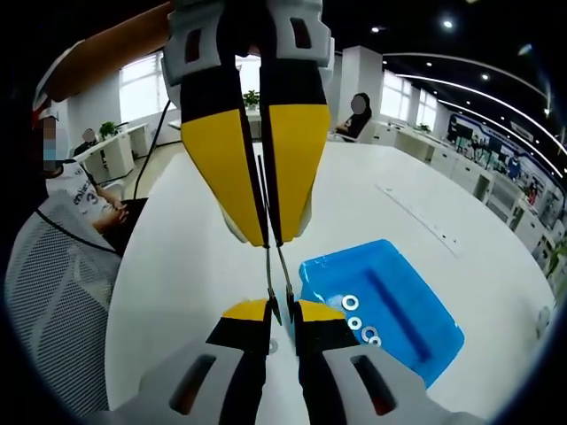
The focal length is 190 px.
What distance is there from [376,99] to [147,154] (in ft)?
18.342

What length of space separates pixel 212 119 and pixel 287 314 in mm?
190

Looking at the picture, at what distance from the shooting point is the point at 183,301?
0.179 metres

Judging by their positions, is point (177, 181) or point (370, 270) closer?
point (370, 270)

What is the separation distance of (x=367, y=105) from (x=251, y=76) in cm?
250.8

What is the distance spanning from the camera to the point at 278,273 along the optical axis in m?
0.228

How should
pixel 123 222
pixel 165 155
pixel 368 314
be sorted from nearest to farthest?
pixel 368 314 < pixel 123 222 < pixel 165 155

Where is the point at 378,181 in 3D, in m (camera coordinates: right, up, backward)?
(0.266, 0.099, -0.481)

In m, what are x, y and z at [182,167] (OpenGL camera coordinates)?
(-0.322, 0.153, -0.509)

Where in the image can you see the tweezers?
[268,268]

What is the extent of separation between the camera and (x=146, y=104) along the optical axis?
2.850 m

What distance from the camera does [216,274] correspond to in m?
0.219

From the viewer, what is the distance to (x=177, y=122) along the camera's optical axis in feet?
2.378

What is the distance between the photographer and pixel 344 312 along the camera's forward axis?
18.1 cm

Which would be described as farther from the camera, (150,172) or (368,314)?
(150,172)

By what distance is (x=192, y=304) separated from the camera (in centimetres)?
17.8

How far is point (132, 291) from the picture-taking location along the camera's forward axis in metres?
0.171

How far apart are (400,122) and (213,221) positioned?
5.939 metres
